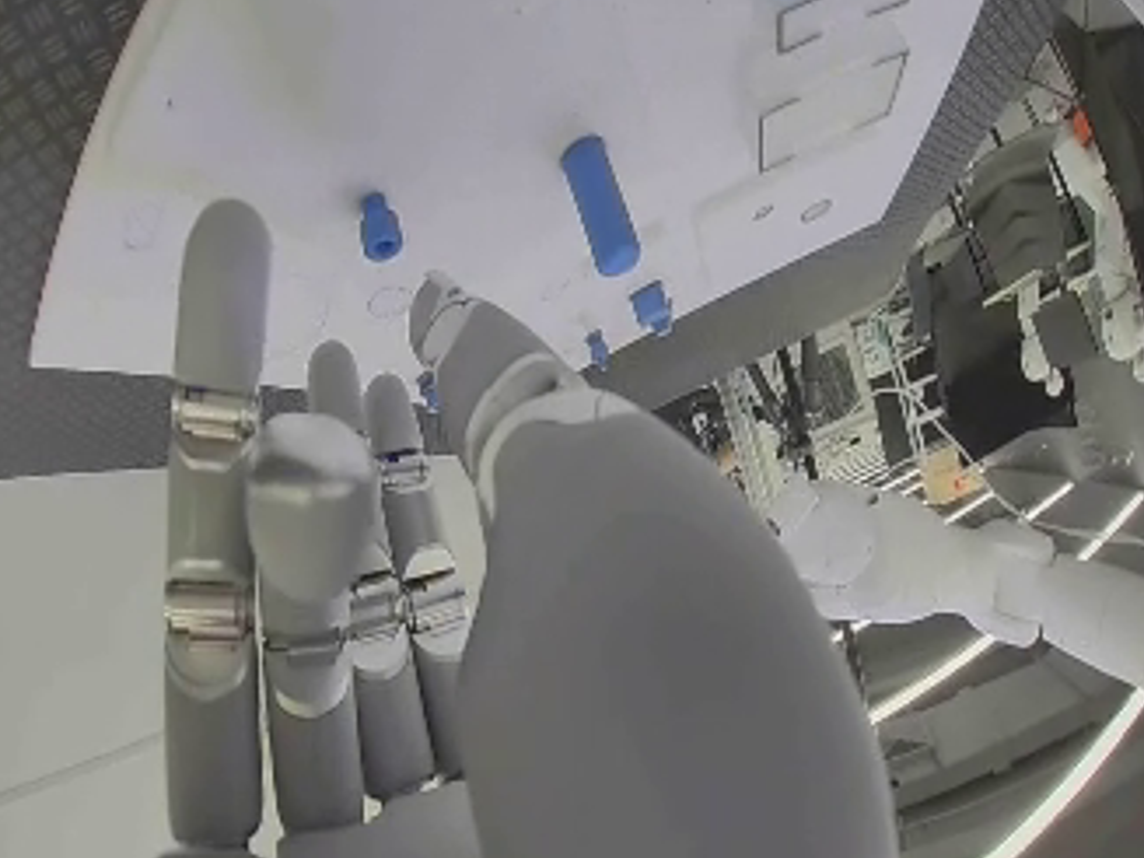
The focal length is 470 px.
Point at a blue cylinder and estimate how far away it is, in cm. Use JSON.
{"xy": [603, 208], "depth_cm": 14.6}
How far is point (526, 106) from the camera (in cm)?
13.7
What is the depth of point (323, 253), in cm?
16.6
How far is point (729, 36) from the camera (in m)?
0.123
